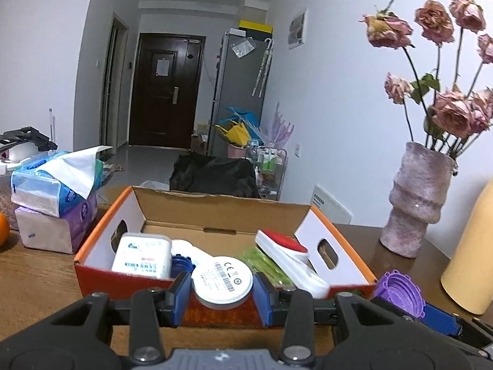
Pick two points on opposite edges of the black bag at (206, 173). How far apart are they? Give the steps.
Physical span ≈ 47.0 cm
Edge pixels: (173, 171), (255, 178)
Span in pixels = √((255 - 173)² + (178 - 171)²) = 82 px
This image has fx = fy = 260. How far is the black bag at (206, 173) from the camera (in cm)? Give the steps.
Depth = focal length × physical span / span in pixels = 260 × 47.0 / 82 = 149.0 cm
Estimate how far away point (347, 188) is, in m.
1.144
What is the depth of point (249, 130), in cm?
242.5
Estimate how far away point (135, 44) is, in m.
3.562
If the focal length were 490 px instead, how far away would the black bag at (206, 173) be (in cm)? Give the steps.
Depth = focal length × physical span / span in pixels = 490 × 47.0 / 82 = 280.9 cm
